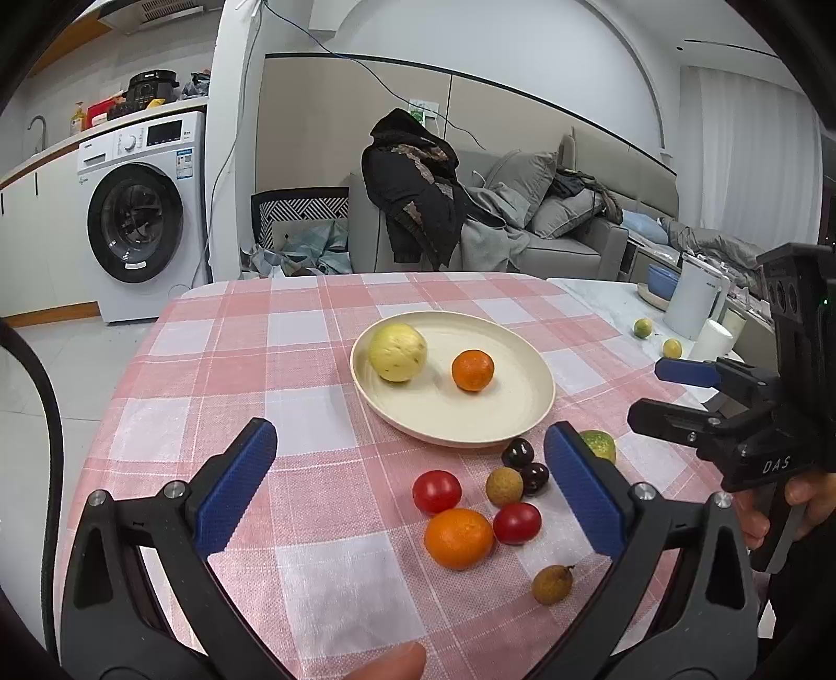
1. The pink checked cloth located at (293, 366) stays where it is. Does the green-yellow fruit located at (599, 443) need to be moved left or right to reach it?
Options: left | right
left
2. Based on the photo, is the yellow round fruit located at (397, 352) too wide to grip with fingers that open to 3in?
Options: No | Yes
No
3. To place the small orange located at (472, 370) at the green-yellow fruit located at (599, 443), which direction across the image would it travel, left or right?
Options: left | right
right
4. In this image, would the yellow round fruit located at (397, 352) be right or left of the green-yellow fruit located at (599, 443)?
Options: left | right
left
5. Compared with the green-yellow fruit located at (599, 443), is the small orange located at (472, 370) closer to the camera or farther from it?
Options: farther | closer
farther
